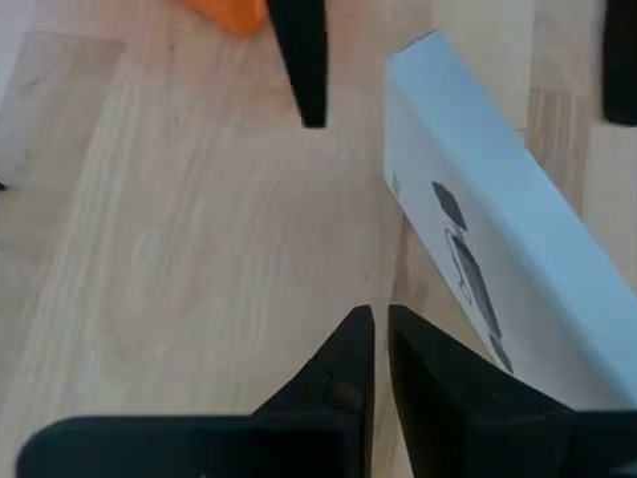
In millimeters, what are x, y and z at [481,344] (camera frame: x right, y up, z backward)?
(62, -40, -160)

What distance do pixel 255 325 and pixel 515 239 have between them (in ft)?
0.358

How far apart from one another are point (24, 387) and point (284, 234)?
0.383 ft

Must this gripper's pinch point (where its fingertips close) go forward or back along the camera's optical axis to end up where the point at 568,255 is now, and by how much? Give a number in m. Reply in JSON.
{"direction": "back", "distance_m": 0.023}

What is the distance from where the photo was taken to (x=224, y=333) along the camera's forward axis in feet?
0.553

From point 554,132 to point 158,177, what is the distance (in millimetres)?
171

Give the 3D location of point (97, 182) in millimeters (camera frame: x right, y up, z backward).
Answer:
(-95, 24, -189)

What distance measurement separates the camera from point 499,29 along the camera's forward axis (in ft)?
0.637

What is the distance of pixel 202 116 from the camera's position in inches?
7.63

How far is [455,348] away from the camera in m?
0.077

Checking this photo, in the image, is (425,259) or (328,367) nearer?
(328,367)

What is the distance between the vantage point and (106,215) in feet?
0.608

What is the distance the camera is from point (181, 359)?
16.7cm

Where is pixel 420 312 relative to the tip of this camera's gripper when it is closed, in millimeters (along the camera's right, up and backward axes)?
(25, -8, -56)

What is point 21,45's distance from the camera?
0.692 ft

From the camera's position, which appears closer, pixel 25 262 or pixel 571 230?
pixel 571 230

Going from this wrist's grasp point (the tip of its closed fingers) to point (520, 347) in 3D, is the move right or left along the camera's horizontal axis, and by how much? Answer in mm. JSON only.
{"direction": "right", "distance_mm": 41}

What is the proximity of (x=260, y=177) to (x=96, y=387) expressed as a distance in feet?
0.343

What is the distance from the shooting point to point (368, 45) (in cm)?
19.7

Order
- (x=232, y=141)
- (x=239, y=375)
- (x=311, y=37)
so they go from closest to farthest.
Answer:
(x=311, y=37)
(x=239, y=375)
(x=232, y=141)

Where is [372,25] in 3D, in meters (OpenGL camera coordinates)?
(0.025, 0.099, -0.199)

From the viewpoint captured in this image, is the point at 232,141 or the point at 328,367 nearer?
the point at 328,367

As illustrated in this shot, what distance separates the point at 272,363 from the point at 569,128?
0.158m

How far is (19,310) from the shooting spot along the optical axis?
0.582ft

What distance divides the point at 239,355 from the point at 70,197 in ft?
0.332

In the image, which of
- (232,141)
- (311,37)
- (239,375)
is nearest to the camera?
(311,37)

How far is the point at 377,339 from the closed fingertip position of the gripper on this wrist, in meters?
0.058
